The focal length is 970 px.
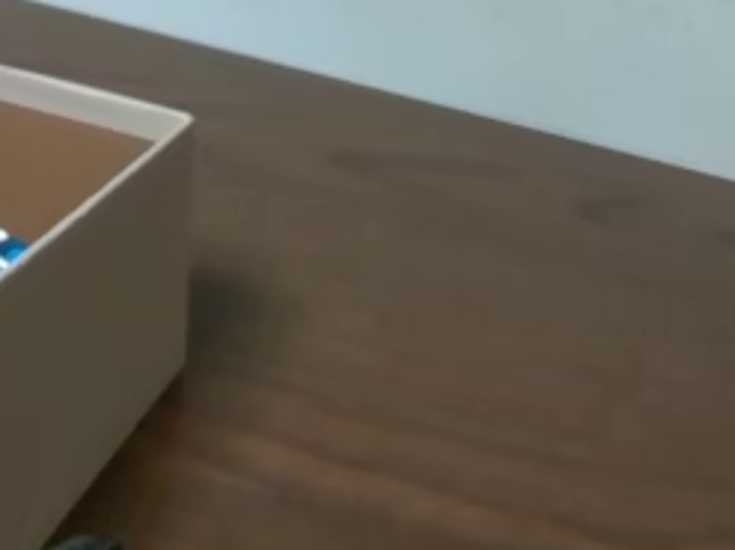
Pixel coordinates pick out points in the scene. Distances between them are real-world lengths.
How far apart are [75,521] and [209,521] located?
0.126 ft

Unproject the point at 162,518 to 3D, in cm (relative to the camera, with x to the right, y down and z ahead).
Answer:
(-6.1, 7.6, 32.0)

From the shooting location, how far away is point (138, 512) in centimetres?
32.1

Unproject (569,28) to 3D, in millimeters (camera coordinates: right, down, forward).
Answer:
(122, -149, 570)

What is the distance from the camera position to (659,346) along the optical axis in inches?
16.72

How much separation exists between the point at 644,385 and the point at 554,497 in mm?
86

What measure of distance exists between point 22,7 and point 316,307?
351 millimetres

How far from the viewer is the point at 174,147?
0.322 meters

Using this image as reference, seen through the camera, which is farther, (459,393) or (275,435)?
(459,393)

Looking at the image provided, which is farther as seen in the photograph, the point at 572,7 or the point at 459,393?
the point at 572,7

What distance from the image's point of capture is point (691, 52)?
0.560 meters

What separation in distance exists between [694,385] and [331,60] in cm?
32.7

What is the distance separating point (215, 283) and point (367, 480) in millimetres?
129

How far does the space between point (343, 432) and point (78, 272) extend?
0.117 meters

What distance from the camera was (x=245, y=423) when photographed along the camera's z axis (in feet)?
1.176

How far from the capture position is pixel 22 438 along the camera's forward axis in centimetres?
27.7

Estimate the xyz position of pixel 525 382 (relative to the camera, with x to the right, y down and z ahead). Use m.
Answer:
(0.066, 0.044, 0.395)

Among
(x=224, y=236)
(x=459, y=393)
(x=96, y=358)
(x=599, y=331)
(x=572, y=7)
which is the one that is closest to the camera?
(x=96, y=358)

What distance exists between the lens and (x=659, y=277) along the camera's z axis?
476 mm

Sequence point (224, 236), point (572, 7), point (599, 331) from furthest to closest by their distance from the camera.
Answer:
point (572, 7), point (224, 236), point (599, 331)

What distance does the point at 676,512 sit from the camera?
0.337m

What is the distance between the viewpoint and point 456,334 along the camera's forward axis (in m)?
0.416

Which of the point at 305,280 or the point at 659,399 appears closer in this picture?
the point at 659,399
